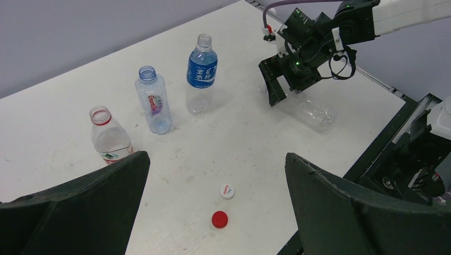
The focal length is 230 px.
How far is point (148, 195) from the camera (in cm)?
47.4
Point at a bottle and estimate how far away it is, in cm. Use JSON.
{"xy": [202, 62], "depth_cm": 46.4}
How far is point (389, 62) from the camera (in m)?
0.73
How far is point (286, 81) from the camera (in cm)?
55.7
